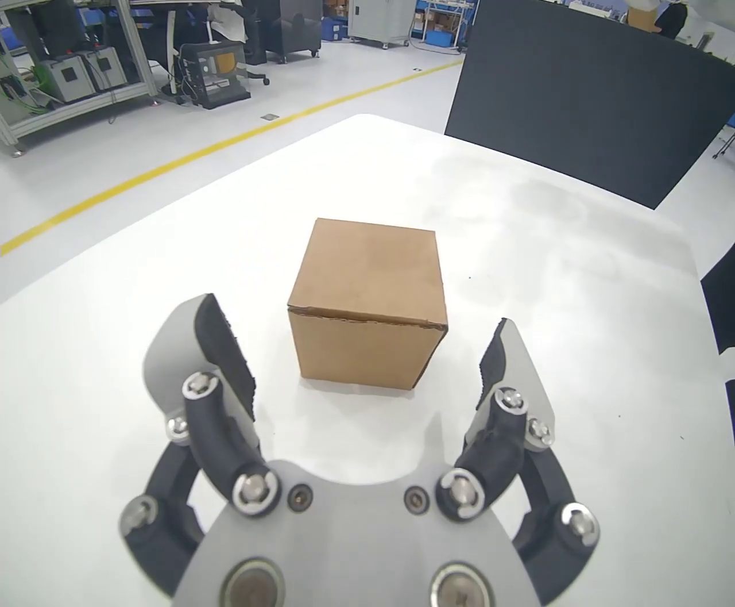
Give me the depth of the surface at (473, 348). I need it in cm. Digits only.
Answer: 23.0
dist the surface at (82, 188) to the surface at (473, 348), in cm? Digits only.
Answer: 220.7
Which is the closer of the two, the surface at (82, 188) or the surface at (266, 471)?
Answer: surface at (266, 471)
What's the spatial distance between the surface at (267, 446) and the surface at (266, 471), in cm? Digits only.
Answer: 12.9
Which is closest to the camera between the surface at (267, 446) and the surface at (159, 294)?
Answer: surface at (267, 446)
